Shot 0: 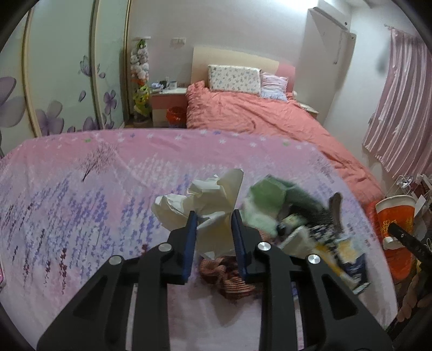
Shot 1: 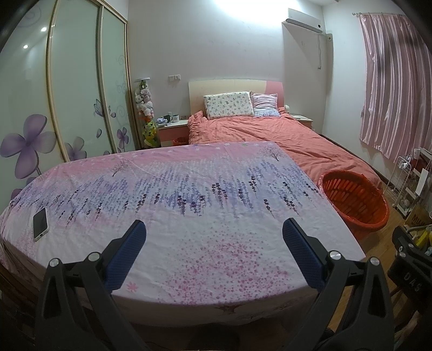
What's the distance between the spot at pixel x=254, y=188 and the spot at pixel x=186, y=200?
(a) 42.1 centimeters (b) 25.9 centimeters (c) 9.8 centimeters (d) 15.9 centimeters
d

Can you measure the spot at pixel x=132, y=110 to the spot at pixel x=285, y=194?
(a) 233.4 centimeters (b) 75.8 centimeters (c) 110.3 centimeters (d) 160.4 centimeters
a

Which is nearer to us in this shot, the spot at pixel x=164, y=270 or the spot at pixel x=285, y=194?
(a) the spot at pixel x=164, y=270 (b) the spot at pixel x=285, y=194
a

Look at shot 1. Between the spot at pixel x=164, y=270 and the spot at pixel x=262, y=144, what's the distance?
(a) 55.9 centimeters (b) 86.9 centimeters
a

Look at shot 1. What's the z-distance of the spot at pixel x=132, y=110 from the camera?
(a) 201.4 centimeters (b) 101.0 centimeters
a

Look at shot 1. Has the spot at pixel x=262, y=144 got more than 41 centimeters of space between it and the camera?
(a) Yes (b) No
a

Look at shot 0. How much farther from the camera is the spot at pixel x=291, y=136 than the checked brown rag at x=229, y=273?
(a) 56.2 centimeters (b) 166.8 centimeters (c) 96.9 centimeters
c

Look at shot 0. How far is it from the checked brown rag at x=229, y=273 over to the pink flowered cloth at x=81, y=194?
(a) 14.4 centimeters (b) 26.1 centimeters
b

